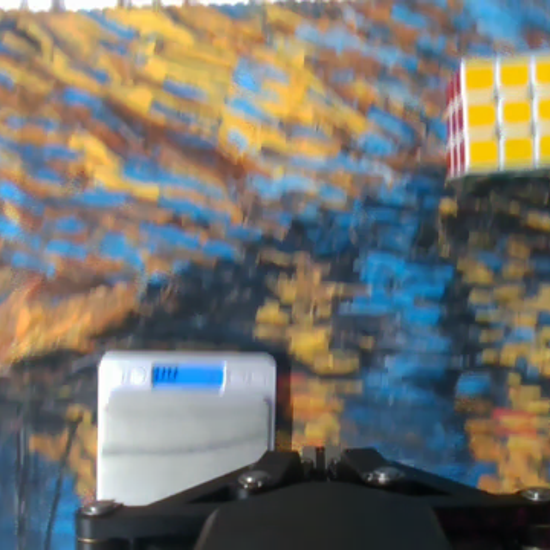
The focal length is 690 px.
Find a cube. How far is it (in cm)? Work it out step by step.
Position in the image: (506, 116)
Endpoints: (500, 55), (511, 172)
Span in pixels = √((511 − 500)² + (172 − 55)²) = 118 px
Actual span ≈ 6.1 cm
Depth = focal length × actual span / span in pixels = 690 × 6.1 / 118 = 35.7 cm
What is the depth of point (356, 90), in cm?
41.8
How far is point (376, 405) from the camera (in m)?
0.42
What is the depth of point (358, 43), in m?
0.42
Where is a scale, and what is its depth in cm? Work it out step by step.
Position in the image: (184, 399)
Endpoints: (98, 428), (274, 428)
Span in pixels = 274 − 98 = 176 px
Actual span ≈ 10.4 cm
Depth = focal length × actual span / span in pixels = 690 × 10.4 / 176 = 40.8 cm
